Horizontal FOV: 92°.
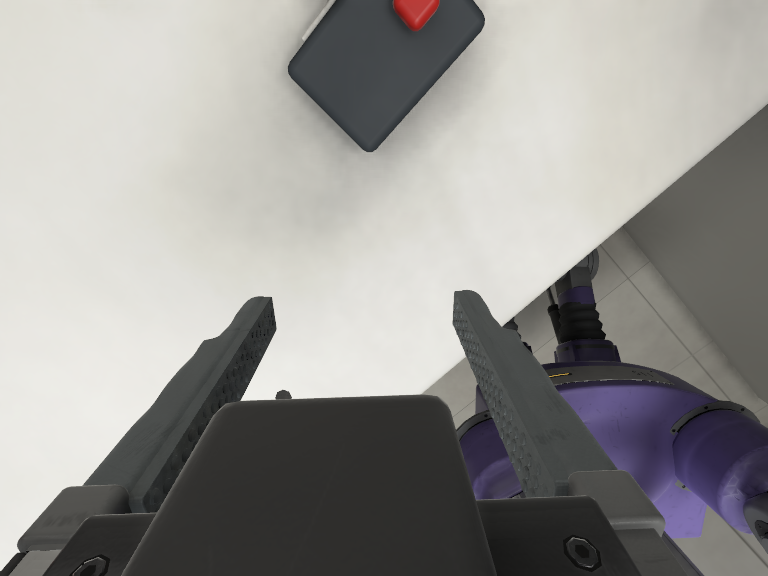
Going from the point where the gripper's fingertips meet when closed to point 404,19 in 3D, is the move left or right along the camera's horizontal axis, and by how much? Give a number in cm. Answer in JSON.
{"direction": "right", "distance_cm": 2.3}

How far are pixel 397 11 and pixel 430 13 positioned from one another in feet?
0.074

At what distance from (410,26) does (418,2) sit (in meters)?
0.014

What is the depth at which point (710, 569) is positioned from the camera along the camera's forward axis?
58.40 inches

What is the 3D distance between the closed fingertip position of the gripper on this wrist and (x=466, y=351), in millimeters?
50

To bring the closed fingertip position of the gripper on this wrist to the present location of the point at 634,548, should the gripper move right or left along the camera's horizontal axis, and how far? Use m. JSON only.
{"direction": "right", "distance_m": 0.051}

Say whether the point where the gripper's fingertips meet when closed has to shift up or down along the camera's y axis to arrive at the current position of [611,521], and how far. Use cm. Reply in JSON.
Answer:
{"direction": "down", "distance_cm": 3.0}

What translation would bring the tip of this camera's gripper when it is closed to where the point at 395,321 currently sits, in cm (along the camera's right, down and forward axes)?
(2.2, 2.7, 24.4)

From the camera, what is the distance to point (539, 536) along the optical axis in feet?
0.174

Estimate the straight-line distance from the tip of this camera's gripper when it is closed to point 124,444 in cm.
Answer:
10.1

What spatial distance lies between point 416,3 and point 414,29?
0.047 feet

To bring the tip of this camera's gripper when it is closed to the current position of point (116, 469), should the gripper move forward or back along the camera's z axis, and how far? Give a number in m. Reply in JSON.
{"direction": "back", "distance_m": 0.091}

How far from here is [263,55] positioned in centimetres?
31.3

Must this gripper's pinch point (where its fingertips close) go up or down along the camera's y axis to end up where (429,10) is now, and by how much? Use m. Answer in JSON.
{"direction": "up", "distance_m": 0.196}

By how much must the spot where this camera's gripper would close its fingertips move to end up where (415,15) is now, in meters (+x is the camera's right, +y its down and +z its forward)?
(0.030, -0.193, 0.079)

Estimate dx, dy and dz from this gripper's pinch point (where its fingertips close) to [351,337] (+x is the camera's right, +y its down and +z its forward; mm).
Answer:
(-28, 46, 251)

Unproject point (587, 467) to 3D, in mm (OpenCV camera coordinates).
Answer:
(42, 37, 75)

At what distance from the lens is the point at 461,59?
0.317m

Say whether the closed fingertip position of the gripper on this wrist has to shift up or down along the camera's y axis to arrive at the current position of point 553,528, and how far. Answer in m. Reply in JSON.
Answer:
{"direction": "down", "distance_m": 0.025}

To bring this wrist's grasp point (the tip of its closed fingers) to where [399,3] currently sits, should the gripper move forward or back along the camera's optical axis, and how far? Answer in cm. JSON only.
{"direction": "forward", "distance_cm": 7.7}
